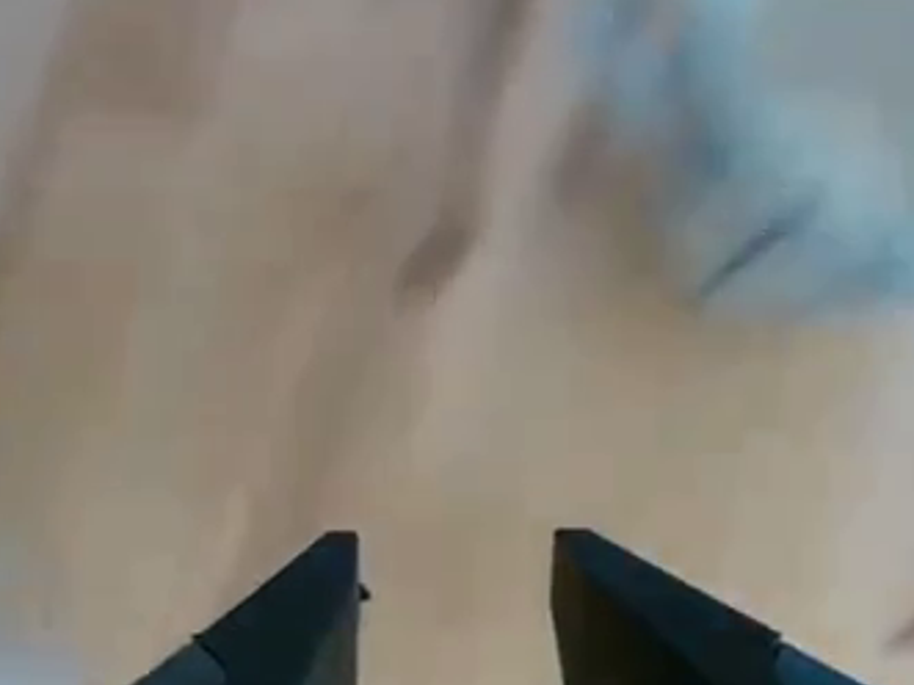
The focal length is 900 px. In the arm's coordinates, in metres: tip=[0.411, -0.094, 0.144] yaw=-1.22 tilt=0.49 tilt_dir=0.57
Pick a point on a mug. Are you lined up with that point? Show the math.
Mug: at (901, 89)
Where the gripper would land: (453, 563)
Offset right in the image ≈ 0.126 m
Offset up in the image ≈ 0.130 m
Image right, in the arm's axes = (cos(yaw), sin(yaw)) = (cos(-1.22), sin(-1.22)) = (0.344, -0.939)
Image up, in the arm's axes = (-sin(yaw), cos(yaw)) = (0.939, 0.344)
Move = offset right × image right + offset up × image up = 0.126 × (0.344, -0.939) + 0.130 × (0.939, 0.344) = (0.165, -0.074) m
Goal = tip + move = (0.411, -0.094) + (0.165, -0.074) = (0.576, -0.168) m
Distance to move = √(0.165² + (-0.074)²) = 0.181 m
Lined up (within 0.02 m)? 0.181 ≥ 0.02, so no
